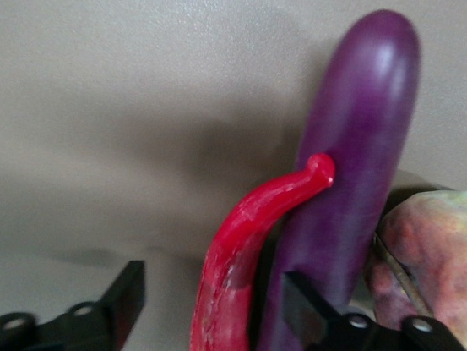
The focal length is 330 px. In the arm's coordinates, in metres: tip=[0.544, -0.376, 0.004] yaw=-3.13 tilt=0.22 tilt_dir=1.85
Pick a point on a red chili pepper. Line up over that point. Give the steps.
Red chili pepper: at (242, 259)
Going straight down, the gripper lands at: (216, 275)
Error right in the picture ≈ 0.012 m
Error up in the picture ≈ 0.022 m
Picture right, in the arm's axes = (cos(yaw), sin(yaw)) = (cos(-3.13), sin(-3.13)) = (-1.000, -0.012)
Picture up, in the arm's axes = (-sin(yaw), cos(yaw)) = (0.012, -1.000)
Move = error right * picture right + error up * picture up = 0.012 * (-1.000, -0.012) + 0.022 * (0.012, -1.000) = (-0.012, -0.022) m
Target = tip + move = (0.544, -0.376) + (-0.012, -0.022) = (0.532, -0.398) m
Distance to move = sqrt((-0.012)^2 + (-0.022)^2) = 0.025 m
Lined up before moving (within 0.02 m)? 0.025 >= 0.02, so no
